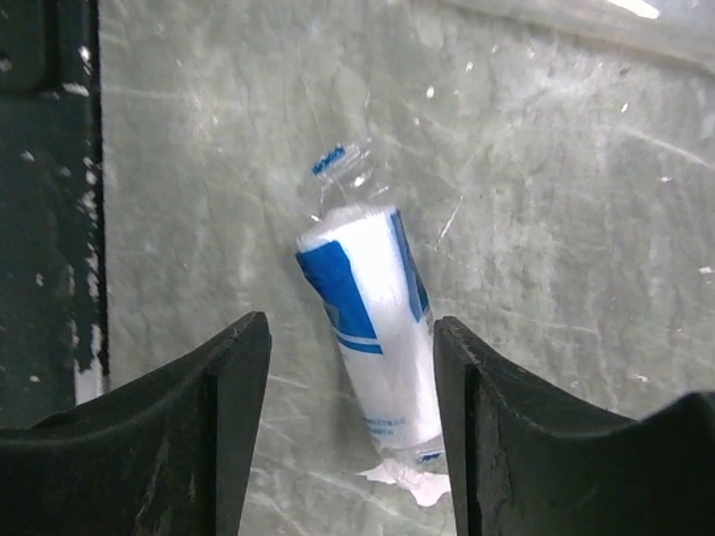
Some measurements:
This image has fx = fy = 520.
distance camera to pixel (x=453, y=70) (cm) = 17.9
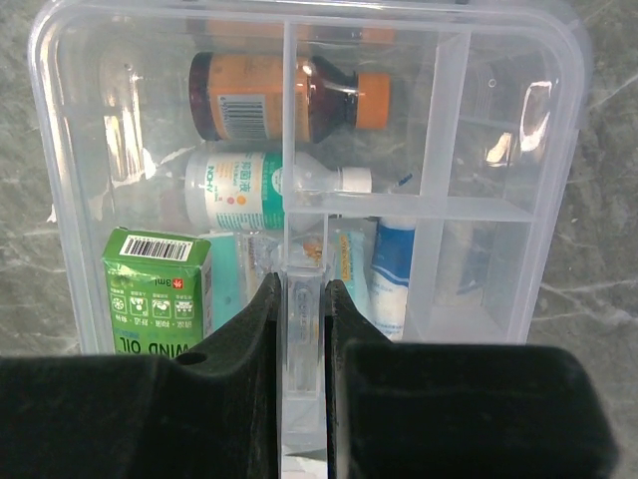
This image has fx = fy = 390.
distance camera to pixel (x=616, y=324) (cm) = 27.9
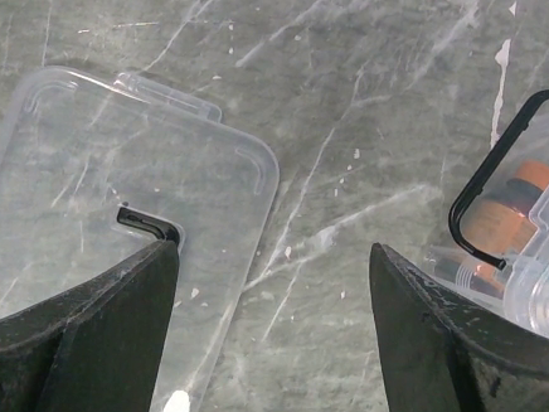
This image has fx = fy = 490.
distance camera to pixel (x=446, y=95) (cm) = 35.0
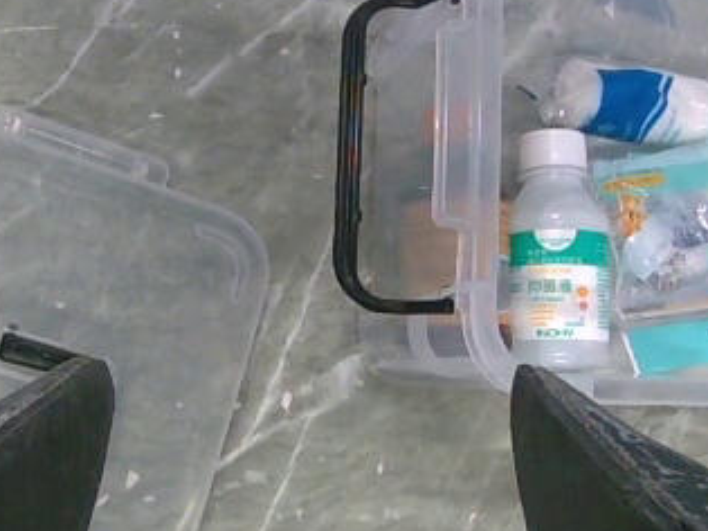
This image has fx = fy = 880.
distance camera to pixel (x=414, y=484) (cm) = 36.8
